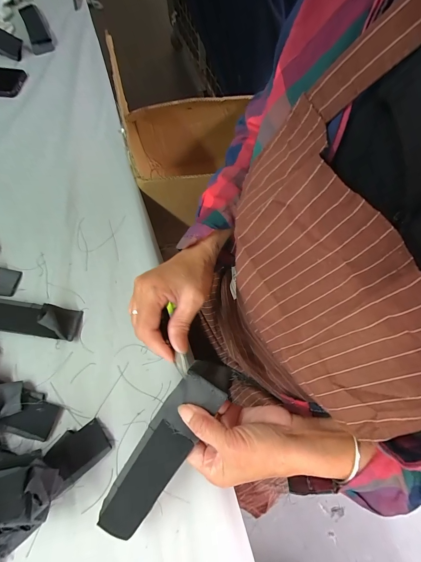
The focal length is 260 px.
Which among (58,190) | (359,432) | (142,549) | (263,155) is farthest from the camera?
(58,190)

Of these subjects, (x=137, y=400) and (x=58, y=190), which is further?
(x=58, y=190)

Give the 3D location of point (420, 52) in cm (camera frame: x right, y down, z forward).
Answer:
(10.6, -11.5, 13.2)

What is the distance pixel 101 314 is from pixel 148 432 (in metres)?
0.20

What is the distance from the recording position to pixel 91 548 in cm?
30.4

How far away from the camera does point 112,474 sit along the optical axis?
1.073 ft

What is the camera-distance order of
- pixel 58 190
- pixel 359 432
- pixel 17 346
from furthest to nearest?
pixel 58 190, pixel 17 346, pixel 359 432

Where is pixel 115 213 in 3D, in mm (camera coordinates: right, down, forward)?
(-164, -118, 451)

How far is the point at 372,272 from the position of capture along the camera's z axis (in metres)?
0.16

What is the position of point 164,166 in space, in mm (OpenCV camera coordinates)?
(-181, -459, 1043)

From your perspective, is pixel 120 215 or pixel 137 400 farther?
pixel 120 215

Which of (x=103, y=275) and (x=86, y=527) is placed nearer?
(x=86, y=527)

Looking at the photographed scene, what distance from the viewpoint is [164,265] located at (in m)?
0.28

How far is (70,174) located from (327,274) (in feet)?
1.49

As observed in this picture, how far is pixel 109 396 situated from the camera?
35.7 centimetres

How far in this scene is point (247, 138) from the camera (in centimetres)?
33.6

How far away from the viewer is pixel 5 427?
33.5cm

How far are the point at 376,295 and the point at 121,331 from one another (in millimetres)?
330

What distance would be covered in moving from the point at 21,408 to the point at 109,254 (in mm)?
238

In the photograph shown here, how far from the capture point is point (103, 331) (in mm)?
387

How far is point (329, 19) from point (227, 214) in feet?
0.58

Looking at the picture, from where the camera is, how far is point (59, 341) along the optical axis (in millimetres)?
373

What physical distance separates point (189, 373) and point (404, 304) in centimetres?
18.5
